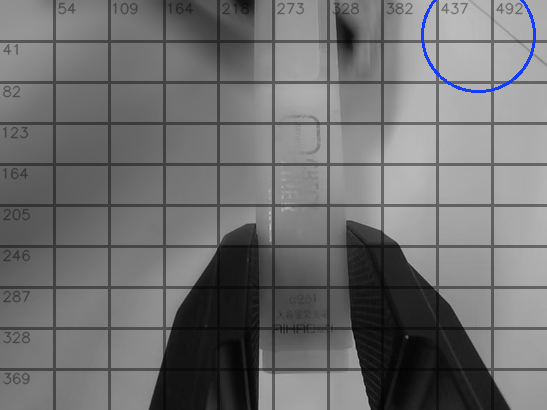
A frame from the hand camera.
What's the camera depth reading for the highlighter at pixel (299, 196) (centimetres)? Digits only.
8.7
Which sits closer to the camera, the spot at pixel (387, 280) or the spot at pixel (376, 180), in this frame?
spot at pixel (387, 280)
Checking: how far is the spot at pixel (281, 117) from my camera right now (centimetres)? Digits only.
9.0
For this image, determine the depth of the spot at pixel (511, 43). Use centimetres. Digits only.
23.3
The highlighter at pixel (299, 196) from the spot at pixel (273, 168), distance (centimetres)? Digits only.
1.0
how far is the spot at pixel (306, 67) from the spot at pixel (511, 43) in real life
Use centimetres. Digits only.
22.5
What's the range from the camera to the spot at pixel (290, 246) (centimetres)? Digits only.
8.6
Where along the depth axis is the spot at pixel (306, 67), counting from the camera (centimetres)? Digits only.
9.2
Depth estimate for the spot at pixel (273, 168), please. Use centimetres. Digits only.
8.9
